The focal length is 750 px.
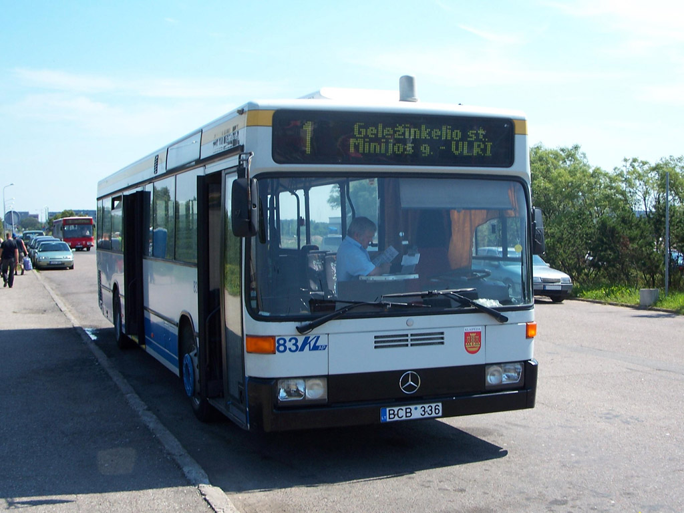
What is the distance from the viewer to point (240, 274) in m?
5.78

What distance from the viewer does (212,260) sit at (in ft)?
22.7

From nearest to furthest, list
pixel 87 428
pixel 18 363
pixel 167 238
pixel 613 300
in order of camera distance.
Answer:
1. pixel 87 428
2. pixel 167 238
3. pixel 18 363
4. pixel 613 300

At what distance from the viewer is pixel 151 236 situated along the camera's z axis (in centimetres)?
965

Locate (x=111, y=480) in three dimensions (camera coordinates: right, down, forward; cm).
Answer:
(-171, 166, 552)

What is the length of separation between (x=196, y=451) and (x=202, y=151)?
2.79m

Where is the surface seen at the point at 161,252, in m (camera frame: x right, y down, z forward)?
(-2.17, -0.04, 8.98)

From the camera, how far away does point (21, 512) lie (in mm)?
4863

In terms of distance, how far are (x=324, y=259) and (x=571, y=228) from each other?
19907 millimetres

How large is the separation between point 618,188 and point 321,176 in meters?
45.2

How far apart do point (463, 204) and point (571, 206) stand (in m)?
43.3

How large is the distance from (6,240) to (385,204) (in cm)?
2494

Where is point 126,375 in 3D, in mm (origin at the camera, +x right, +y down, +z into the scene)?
(-2956, 1627, 10242)

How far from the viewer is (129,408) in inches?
313

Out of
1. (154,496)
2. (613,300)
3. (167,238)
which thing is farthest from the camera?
(613,300)

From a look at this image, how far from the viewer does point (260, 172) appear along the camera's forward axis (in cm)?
561

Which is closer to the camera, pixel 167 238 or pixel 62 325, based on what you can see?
pixel 167 238

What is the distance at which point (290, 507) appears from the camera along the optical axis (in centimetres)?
500

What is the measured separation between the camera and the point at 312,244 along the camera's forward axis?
570 centimetres

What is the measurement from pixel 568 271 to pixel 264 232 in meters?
20.6

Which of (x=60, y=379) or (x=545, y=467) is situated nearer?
(x=545, y=467)

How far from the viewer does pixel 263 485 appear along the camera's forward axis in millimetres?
5520

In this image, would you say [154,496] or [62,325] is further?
[62,325]
